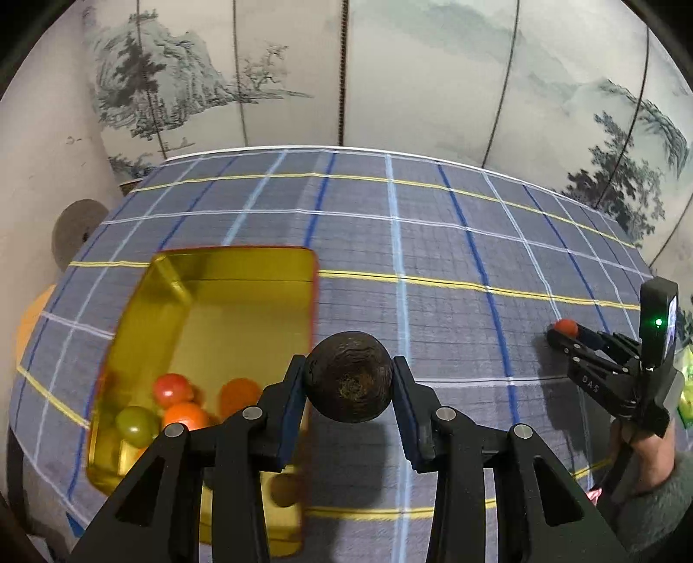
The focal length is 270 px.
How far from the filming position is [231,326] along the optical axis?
0.232m

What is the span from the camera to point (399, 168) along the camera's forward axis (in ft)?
1.451

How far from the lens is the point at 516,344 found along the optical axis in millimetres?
228

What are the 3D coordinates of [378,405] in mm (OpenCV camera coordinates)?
(12, 44, 98)

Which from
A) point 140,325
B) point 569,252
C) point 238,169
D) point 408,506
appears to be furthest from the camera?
point 238,169

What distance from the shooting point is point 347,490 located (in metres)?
0.153

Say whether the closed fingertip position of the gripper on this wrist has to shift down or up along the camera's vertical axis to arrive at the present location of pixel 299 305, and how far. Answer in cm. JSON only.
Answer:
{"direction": "up", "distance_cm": 2.3}

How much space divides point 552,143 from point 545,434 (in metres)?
0.900

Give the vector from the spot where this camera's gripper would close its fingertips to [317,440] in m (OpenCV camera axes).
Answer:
(-0.022, 0.076, 0.045)

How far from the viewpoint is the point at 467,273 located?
0.284 meters

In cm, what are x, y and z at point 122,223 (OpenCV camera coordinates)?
(-40.6, -12.5, 34.1)

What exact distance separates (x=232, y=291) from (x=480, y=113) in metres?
0.861

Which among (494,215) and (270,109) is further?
(270,109)

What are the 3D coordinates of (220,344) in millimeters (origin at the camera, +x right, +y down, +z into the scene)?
(-115, 47, 220)

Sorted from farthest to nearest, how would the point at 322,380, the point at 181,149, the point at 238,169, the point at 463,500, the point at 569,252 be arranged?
the point at 181,149 > the point at 238,169 > the point at 569,252 > the point at 322,380 > the point at 463,500

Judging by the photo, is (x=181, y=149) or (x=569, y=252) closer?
(x=569, y=252)

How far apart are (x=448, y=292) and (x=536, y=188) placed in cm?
45.8

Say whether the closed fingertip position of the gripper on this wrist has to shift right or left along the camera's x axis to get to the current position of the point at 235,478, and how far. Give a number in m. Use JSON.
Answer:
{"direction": "left", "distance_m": 0.026}

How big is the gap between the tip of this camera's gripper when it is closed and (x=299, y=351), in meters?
0.101

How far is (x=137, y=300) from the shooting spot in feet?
0.636

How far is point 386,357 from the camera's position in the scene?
0.104 m

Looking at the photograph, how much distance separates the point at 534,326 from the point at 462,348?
0.104m

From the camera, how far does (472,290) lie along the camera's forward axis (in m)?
0.269

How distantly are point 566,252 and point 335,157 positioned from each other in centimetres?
45.4

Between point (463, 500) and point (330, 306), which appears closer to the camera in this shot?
point (463, 500)

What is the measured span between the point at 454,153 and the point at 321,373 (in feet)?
2.970

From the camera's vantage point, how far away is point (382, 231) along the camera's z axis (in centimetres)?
32.3
